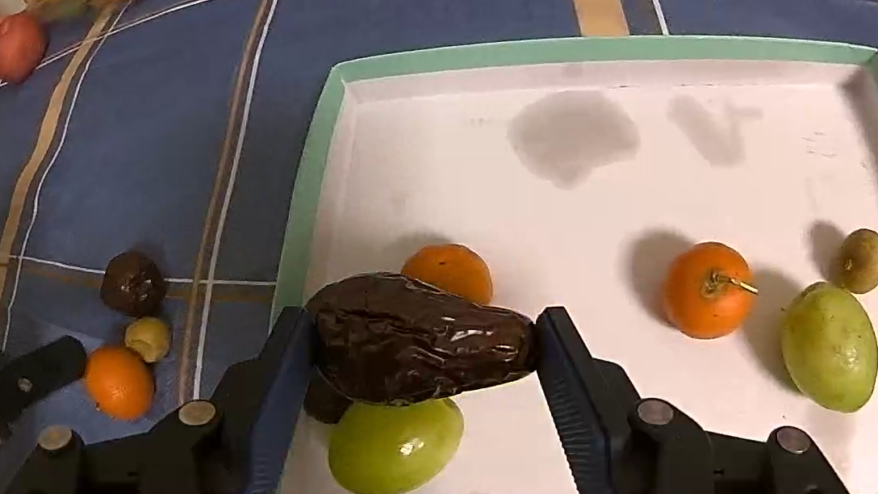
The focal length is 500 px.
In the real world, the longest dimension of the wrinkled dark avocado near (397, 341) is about 49 mm.
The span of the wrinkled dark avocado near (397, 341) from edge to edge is 28 mm.
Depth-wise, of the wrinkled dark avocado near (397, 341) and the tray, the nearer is the wrinkled dark avocado.
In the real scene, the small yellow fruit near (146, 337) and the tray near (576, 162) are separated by 219 mm, point to point.
